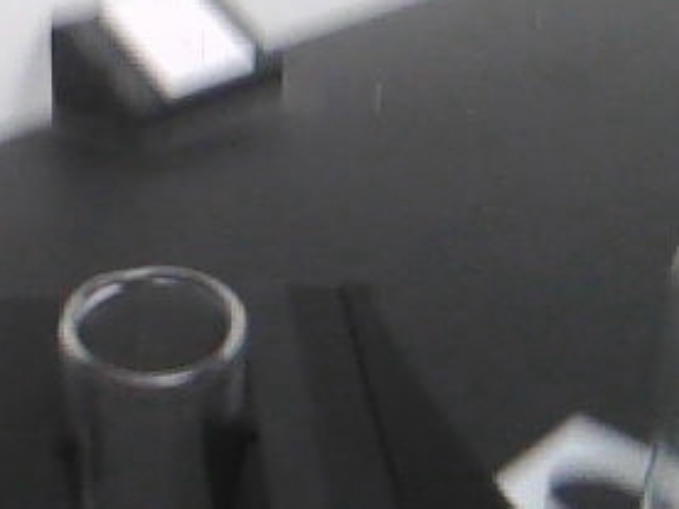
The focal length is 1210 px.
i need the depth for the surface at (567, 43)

Approximately 102.2 centimeters

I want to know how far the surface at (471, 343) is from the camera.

Approximately 58.1 centimeters

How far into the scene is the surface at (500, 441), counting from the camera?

Approximately 51.3 centimeters

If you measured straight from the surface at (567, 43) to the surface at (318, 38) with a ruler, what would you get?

Approximately 20.0 centimeters

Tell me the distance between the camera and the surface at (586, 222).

Approximately 71.1 centimeters

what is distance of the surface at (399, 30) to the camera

Approximately 104.1 centimeters

